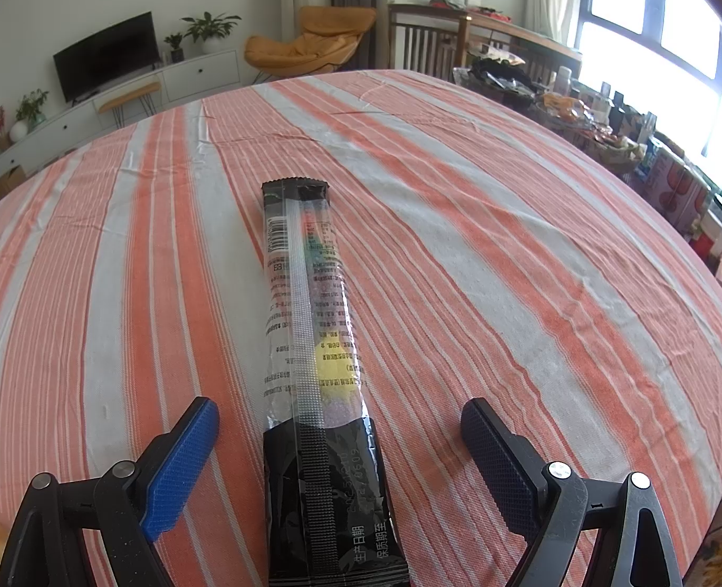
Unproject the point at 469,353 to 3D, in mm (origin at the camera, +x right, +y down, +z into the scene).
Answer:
(47, 25, 134)

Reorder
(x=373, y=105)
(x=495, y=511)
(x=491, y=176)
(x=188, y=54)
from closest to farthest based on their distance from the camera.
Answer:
(x=495, y=511), (x=491, y=176), (x=373, y=105), (x=188, y=54)

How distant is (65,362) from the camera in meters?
0.117

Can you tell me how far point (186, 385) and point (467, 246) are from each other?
0.529ft

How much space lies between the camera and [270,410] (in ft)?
0.335

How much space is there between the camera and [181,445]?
0.076 m

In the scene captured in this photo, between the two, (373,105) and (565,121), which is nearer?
(373,105)

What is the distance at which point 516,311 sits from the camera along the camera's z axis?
0.150 metres

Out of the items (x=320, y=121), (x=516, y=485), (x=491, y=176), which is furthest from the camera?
(x=320, y=121)

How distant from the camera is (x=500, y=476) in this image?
0.076 meters

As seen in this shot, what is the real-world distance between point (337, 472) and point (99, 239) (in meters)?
0.229

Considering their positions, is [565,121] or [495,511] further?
[565,121]

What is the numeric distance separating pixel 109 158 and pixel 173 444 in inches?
15.41

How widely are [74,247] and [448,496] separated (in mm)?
286

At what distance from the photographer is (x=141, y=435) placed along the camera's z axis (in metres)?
0.101

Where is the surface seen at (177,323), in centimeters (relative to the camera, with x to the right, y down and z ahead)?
(-8.8, 1.4, 13.8)

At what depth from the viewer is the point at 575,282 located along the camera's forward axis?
16.7 centimetres

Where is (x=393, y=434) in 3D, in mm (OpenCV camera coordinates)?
(12, 51, 111)

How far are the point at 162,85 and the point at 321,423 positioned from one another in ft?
9.181

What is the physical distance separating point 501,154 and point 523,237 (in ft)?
0.433

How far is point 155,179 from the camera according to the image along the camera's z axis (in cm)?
23.1

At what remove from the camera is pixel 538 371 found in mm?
129
